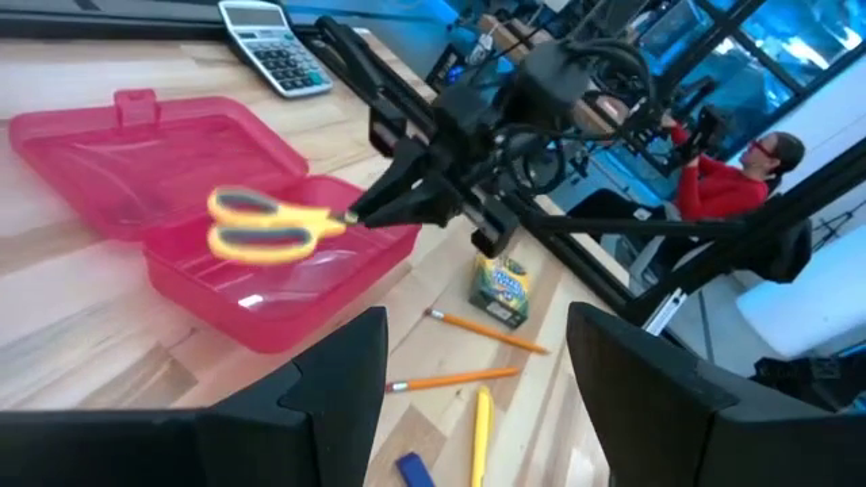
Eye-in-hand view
Question: Relative to the TCP, is the yellow-handled scissors at (260, 222) off to the right? True or false?
Answer: false

Question: The orange pencil at (443, 317): still ahead of the fingertips after they advance 10 centimeters in the direction they face? True or false?
Answer: true

Question: Forward gap along the approach axis between gripper tips and the yellow-handled scissors at (260, 222) (centimetres)?
Answer: 13.8 centimeters

Question: Determine the left-right offset of the orange pencil at (443, 317) from the fingertips. Use centimetres.
Answer: left: 0.5 centimeters

